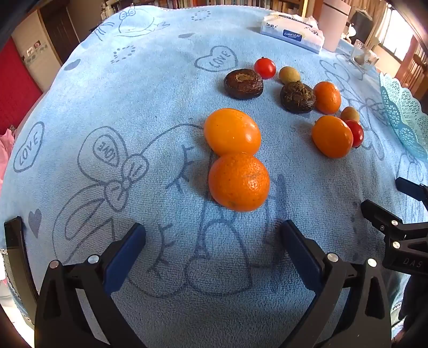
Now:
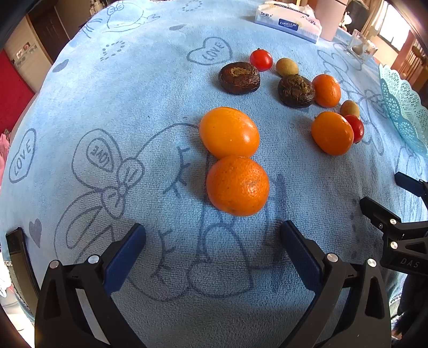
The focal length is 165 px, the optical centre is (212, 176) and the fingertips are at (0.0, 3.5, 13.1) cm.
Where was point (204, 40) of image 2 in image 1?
[211, 49]
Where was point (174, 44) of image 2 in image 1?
[182, 51]
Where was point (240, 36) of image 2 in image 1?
[246, 46]
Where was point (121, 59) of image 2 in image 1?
[131, 62]
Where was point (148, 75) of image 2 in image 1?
[157, 78]
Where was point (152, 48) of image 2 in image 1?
[161, 54]
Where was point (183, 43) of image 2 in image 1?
[191, 50]
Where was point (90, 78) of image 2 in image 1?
[100, 79]
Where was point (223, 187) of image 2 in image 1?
[224, 179]
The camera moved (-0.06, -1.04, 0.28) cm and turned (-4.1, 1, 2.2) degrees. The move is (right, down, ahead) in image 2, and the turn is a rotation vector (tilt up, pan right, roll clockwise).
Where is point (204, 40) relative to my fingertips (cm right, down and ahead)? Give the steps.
Same point in image 1: (211, 49)
Lens distortion: too large to triangulate
Depth by eye ≈ 17.6 cm
Right of the camera ≈ -1.2 cm
Down from the camera ≈ -19.4 cm
From the fingertips = (right, down, depth) - fingertips = (-1.2, -19.4, 17.6) - (0.0, 3.5, 13.1) = (-1.2, -22.9, 4.5) cm
Is that point where the fingertips would close? no
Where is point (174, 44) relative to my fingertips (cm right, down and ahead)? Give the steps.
Same point in image 1: (182, 51)
Lens distortion: too large to triangulate
Depth by eye ≈ 17.5 cm
Right of the camera ≈ -5.4 cm
Down from the camera ≈ -18.8 cm
From the fingertips = (right, down, depth) - fingertips = (-5.4, -18.8, 17.5) - (0.0, 3.5, 13.1) = (-5.4, -22.3, 4.4) cm
Is that point where the fingertips would close? no
